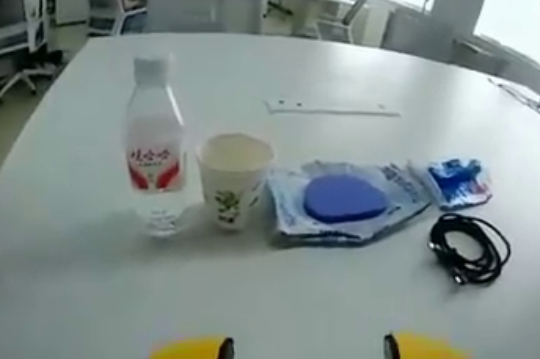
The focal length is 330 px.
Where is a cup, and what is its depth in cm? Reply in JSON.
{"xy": [234, 160], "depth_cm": 33.2}
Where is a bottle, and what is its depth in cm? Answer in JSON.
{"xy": [154, 126], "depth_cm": 23.6}
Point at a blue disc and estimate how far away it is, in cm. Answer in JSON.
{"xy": [336, 199], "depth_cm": 38.5}
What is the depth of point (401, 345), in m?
0.096
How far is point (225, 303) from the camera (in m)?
0.267
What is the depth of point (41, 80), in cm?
211.9
